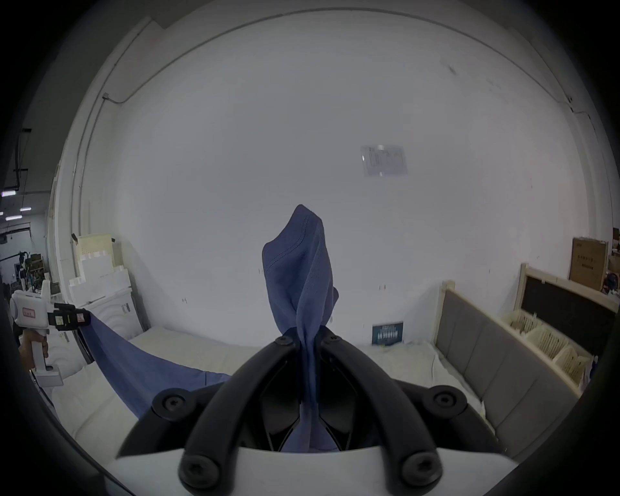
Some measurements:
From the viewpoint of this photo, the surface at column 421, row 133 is 72.6 cm away.
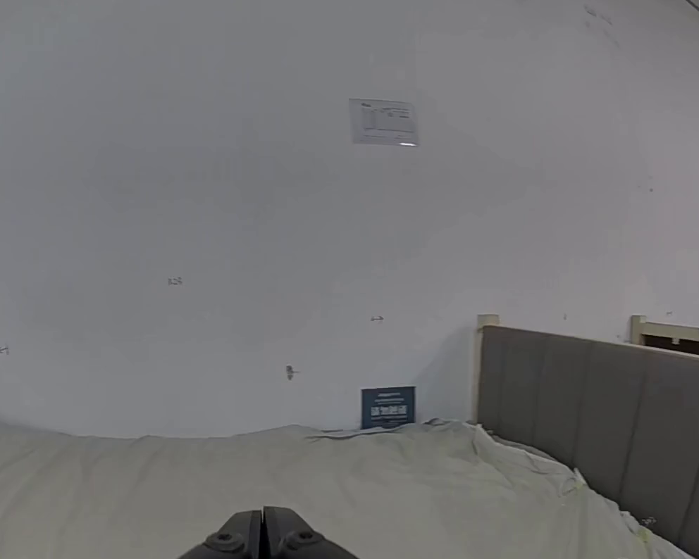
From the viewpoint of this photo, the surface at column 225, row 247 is 114.2 cm away.
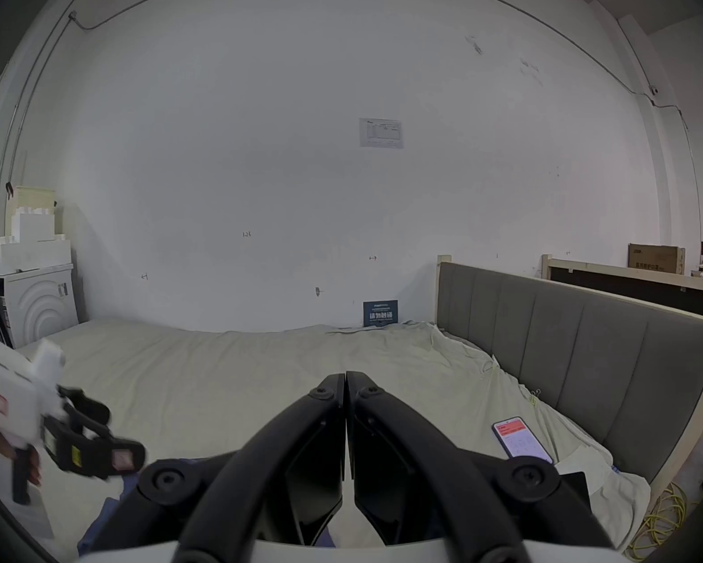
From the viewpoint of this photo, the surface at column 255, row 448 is 5.7 cm away.
